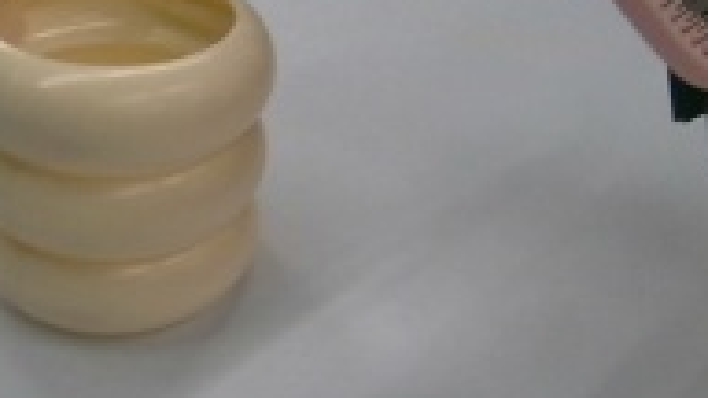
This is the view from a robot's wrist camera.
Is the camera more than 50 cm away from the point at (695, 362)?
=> No.
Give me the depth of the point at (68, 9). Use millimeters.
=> 271
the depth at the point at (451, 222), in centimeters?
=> 34.8
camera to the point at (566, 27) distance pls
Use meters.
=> 0.526
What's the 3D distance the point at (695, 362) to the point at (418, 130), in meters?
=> 0.165
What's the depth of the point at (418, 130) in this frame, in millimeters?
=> 404
